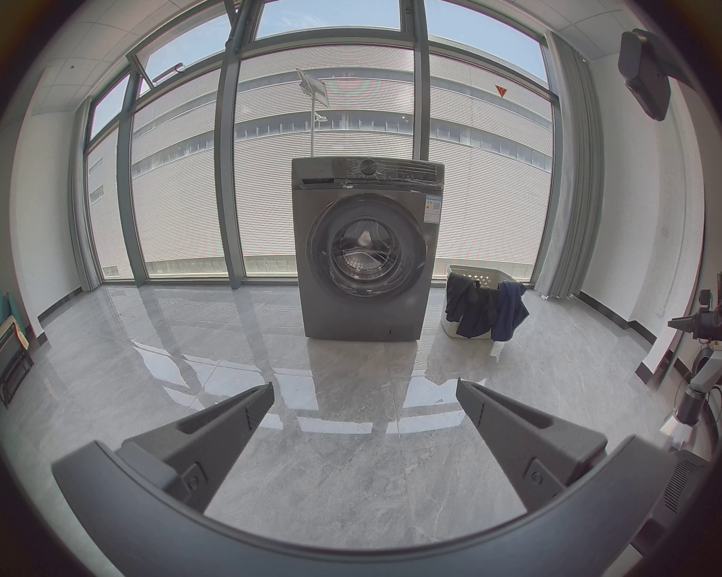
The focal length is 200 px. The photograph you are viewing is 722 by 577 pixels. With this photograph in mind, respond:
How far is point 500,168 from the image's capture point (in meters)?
1.281

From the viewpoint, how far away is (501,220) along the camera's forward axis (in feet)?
4.879

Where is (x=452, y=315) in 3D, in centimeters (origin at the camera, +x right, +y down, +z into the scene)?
(45.5, 13.8, 90.0)

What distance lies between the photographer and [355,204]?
69.9 centimetres

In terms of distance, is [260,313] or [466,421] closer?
[466,421]

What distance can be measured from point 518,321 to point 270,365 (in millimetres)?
1242

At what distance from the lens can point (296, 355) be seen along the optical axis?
88.6cm

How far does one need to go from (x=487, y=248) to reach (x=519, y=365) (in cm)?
118.1

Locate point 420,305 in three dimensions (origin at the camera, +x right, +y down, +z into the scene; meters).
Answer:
(0.283, 0.084, 0.893)

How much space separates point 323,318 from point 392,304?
0.333 metres

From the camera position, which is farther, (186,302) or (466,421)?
(186,302)

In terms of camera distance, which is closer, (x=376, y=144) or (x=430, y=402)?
(x=430, y=402)

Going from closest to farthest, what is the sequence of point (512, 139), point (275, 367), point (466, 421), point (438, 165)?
point (466, 421)
point (438, 165)
point (275, 367)
point (512, 139)

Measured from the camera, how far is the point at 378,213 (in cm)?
70.9

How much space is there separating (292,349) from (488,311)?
98.4 cm

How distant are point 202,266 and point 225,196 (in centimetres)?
79.5

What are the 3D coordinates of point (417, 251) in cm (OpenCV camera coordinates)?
(23.0, -14.4, 76.0)

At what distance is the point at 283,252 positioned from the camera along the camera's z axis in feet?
5.210

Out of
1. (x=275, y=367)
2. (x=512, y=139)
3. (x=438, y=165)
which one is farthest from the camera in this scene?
(x=512, y=139)

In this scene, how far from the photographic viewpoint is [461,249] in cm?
160.7

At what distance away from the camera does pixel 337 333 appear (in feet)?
3.164

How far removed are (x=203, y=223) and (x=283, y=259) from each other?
33.49 inches

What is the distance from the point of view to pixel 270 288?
158.5 cm
